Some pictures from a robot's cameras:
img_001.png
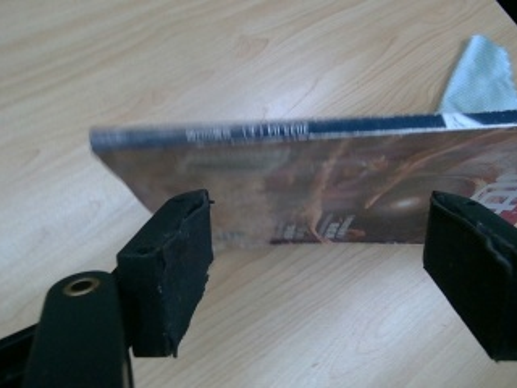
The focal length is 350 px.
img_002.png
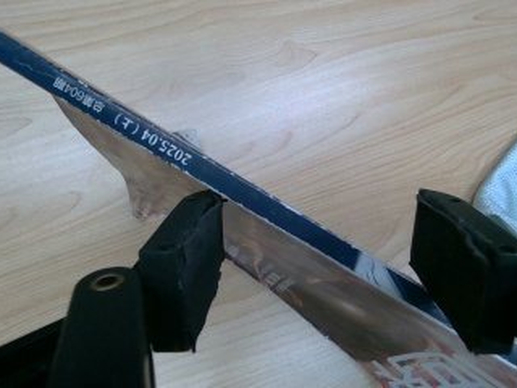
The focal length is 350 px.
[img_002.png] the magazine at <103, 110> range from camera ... 9.4 cm
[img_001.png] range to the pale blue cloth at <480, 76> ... 37.2 cm
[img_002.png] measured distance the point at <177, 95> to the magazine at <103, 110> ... 19.9 cm
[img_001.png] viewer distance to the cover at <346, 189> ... 19.1 cm
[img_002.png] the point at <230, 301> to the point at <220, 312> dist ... 1.1 cm
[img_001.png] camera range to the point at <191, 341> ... 27.5 cm
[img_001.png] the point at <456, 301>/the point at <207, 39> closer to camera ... the point at <456, 301>
